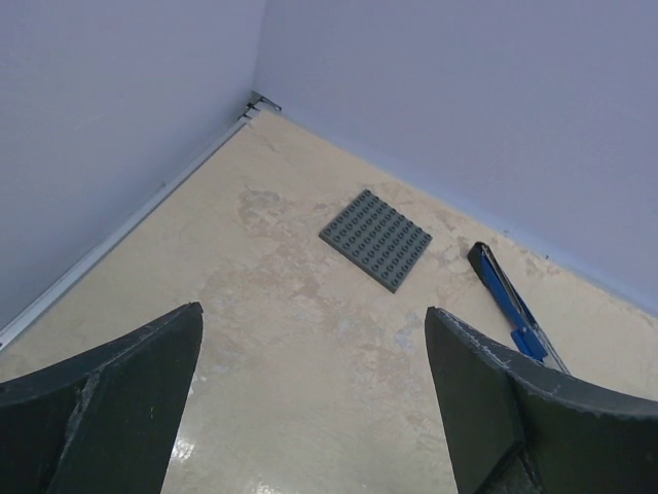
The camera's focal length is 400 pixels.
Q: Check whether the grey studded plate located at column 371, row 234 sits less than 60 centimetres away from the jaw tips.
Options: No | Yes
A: Yes
